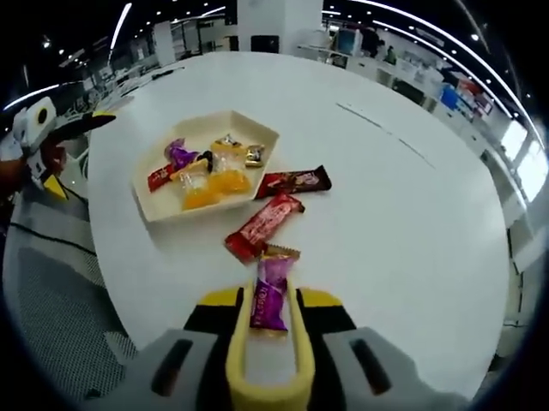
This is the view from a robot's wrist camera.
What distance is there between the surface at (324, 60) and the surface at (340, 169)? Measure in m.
3.584 m

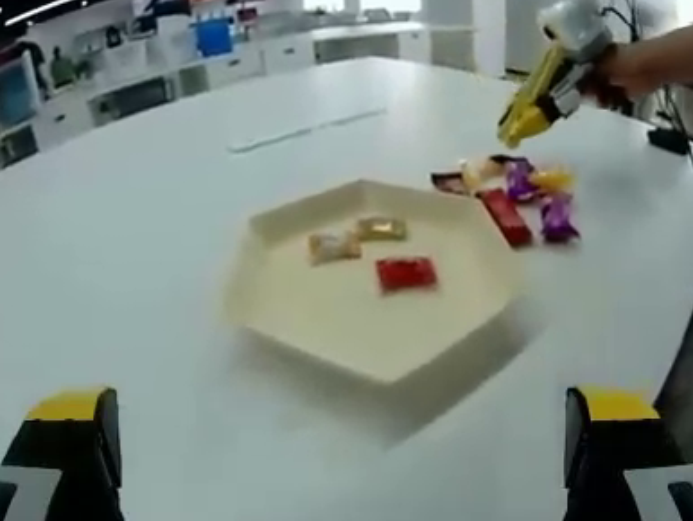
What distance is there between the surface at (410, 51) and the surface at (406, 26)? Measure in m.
0.584 m

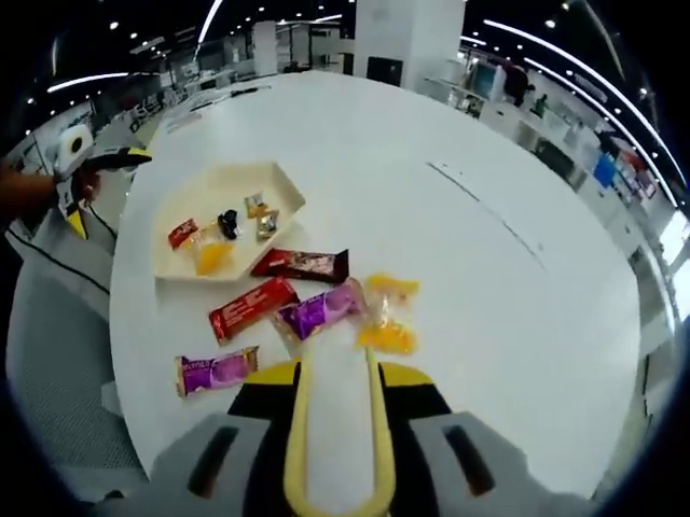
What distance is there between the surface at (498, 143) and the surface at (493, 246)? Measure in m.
0.546 m

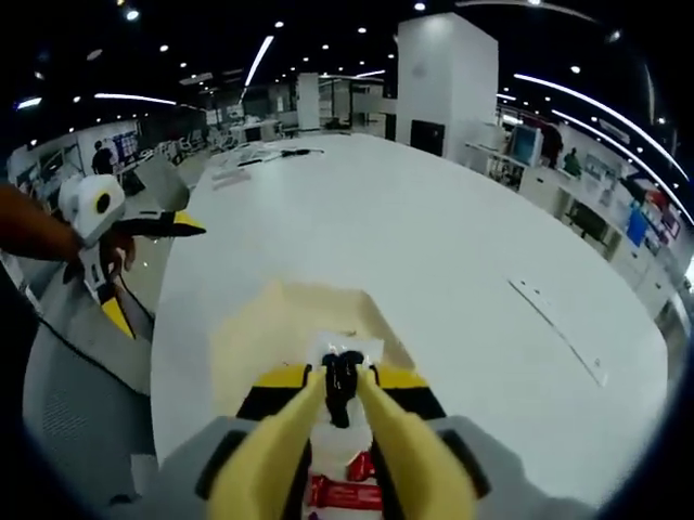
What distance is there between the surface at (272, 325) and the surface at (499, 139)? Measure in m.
2.714 m

